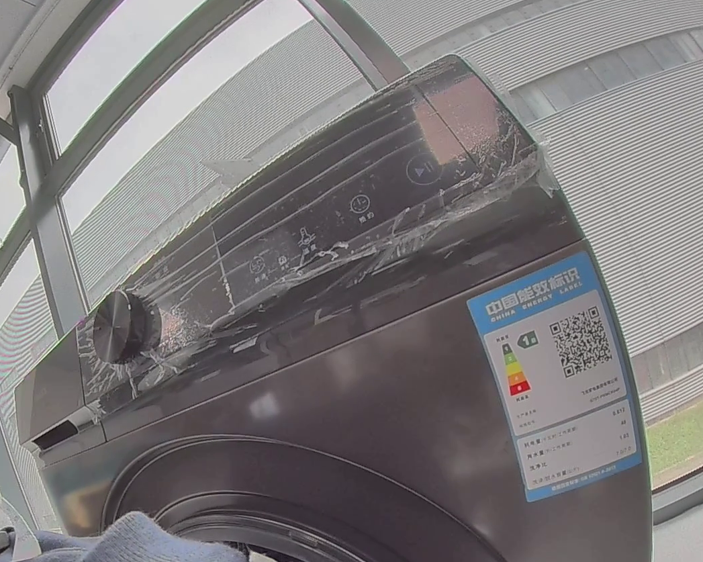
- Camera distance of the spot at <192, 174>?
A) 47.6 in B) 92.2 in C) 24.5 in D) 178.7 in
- A
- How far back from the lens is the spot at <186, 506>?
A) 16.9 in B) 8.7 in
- B
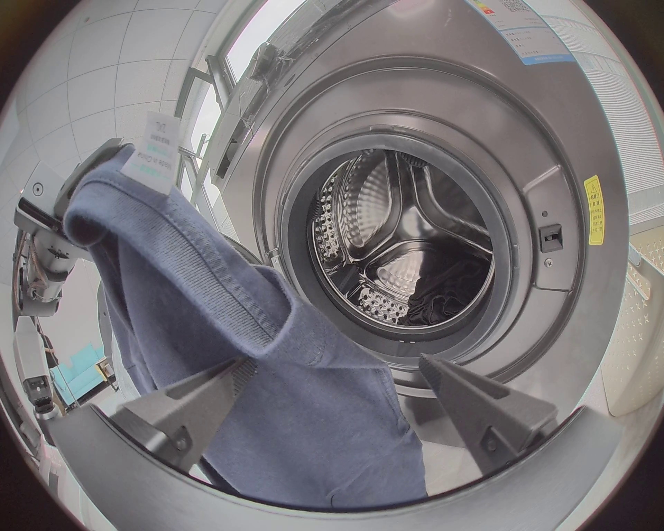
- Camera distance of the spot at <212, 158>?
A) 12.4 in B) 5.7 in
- A
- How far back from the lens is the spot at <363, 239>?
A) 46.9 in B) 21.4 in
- B
